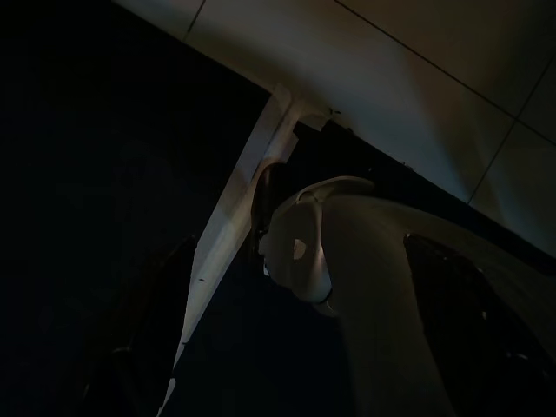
Query: how far away is the point at 238,198 from the camera in this shot
(Unit: cm)
Result: 51.9
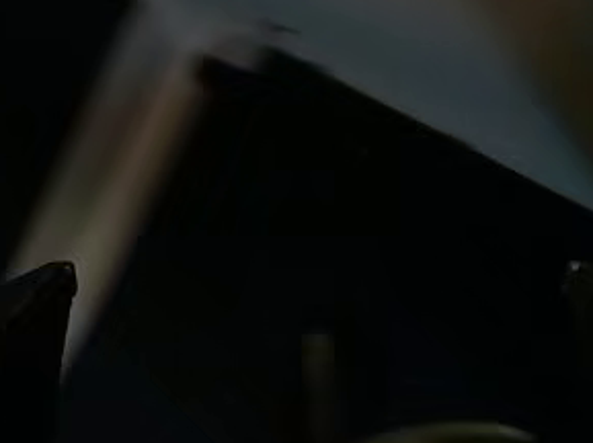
Query: how far away is the point at 333,54 from the camera in this shot
(Unit: cm)
Result: 59.7
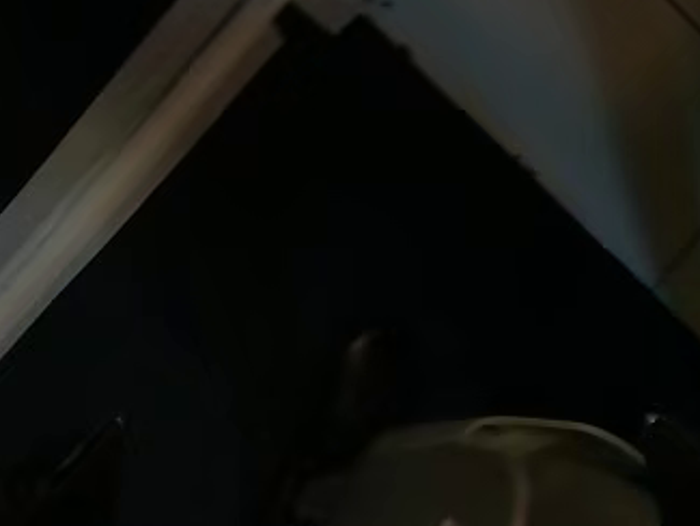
Query: how far away is the point at 567,136 from the camera in this shot
(Unit: cm)
Result: 63.2
